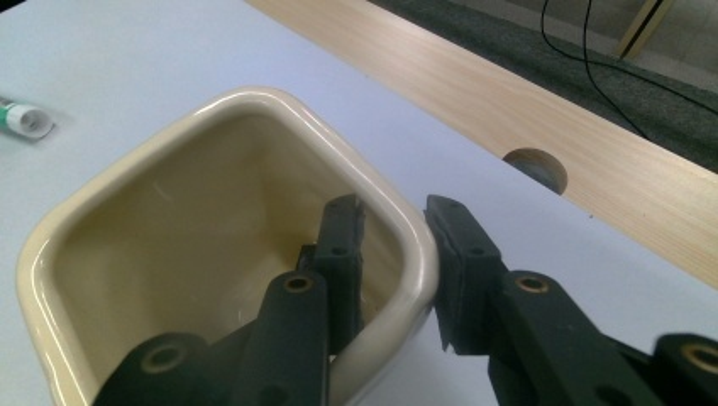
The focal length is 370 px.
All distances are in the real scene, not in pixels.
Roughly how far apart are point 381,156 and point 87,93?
10.95 inches

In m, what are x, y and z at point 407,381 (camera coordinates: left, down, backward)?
(-0.026, 0.096, -0.196)

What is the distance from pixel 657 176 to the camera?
10.62 inches

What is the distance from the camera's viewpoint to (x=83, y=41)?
0.372 metres

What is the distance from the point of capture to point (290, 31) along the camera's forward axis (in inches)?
13.89

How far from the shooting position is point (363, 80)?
0.312m

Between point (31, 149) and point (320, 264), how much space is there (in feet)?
1.157

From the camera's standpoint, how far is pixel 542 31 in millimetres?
1300

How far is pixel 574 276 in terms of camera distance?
0.217m

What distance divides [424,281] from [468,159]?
20.2 centimetres

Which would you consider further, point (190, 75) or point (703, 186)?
point (190, 75)

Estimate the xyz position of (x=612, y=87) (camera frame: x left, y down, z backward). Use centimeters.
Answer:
(-80.6, -36.7, -116.0)

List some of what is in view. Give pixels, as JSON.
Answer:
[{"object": "cup", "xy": [210, 153]}]

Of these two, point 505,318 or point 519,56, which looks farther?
point 519,56

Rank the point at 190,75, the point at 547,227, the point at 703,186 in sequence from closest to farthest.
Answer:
the point at 547,227, the point at 703,186, the point at 190,75

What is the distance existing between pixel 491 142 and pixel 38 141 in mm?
377

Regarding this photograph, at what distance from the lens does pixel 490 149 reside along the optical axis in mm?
293

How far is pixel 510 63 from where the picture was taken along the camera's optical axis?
124.8 centimetres
